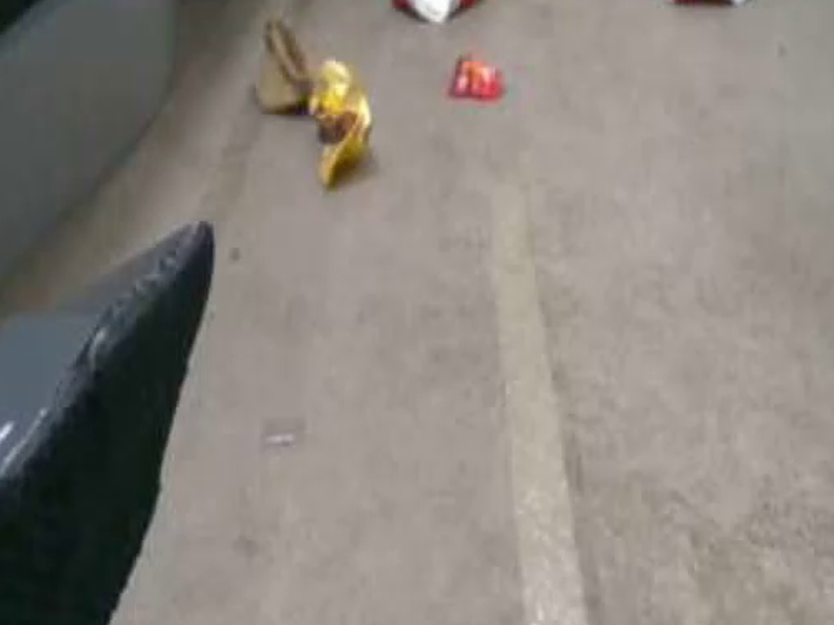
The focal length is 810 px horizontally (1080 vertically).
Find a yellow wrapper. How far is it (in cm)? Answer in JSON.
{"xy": [341, 112], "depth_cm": 97.5}
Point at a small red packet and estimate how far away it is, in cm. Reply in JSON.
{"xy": [474, 78], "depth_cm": 106.8}
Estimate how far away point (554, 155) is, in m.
0.927
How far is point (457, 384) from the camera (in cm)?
64.7
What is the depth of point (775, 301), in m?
0.689
